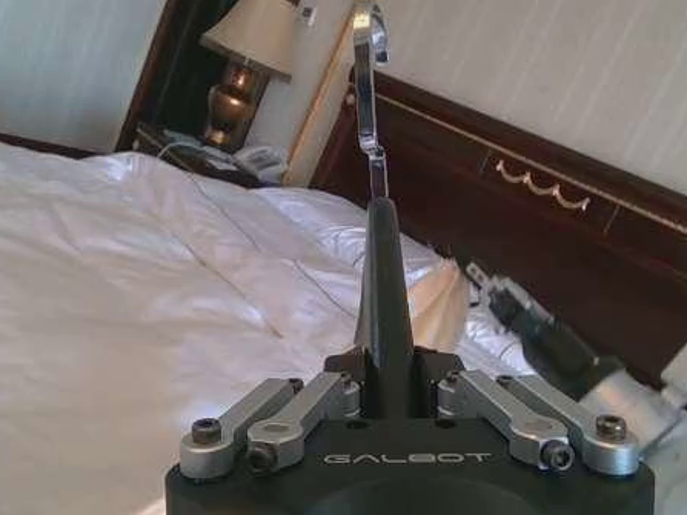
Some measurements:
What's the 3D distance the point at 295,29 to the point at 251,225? 142 cm
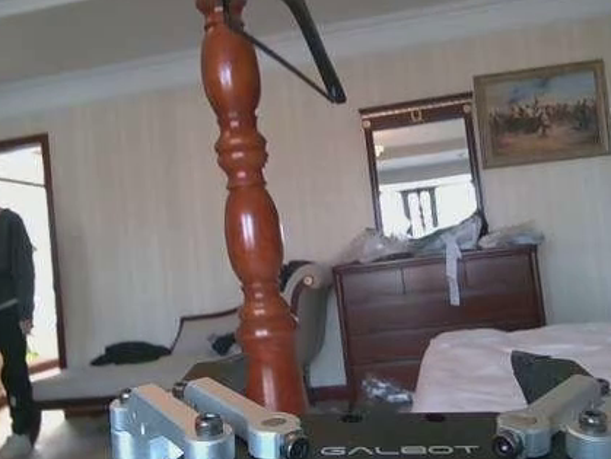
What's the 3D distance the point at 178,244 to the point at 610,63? 313 cm
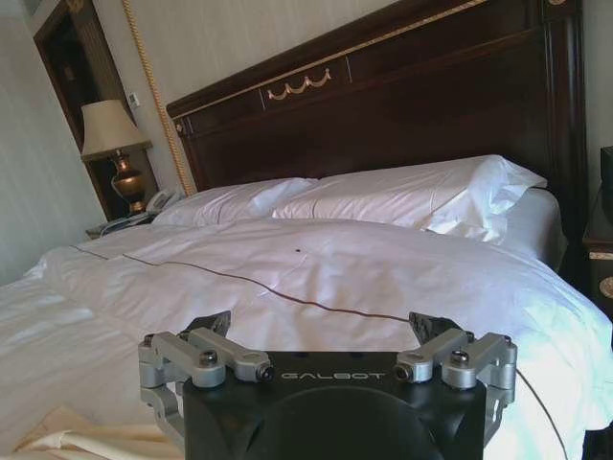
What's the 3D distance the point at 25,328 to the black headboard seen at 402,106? 128 cm
